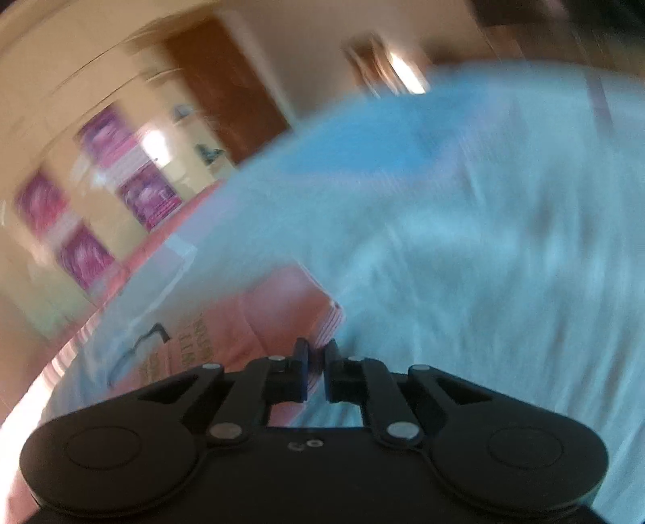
Q1. please estimate depth for the surface at x=335, y=65
No need to be exact.
A1. Roughly 2.2 m.

Q2. please estimate depth for the surface at x=164, y=134
No need to be exact.
A2. Roughly 2.1 m.

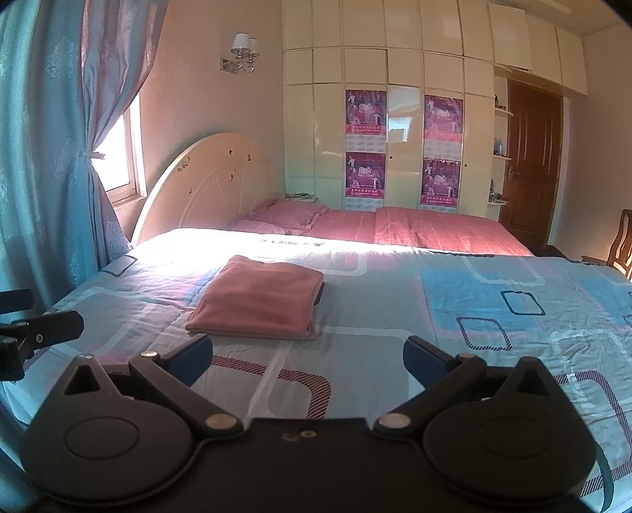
Q3. please estimate depth for the surface at x=115, y=59
No need to be exact.
A3. Roughly 0.5 m.

Q4. please estimate depth for the surface at x=297, y=51
No need to be exact.
A4. Roughly 2.2 m.

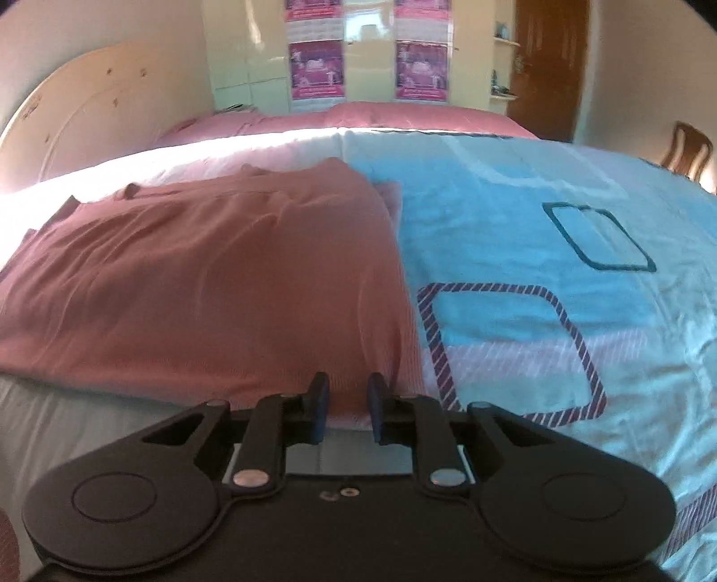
Q5. please estimate depth for the surface at x=519, y=75
No need to be exact.
A5. Roughly 2.2 m.

Q6. please estimate depth for the surface at x=360, y=55
No need to be exact.
A6. Roughly 1.9 m.

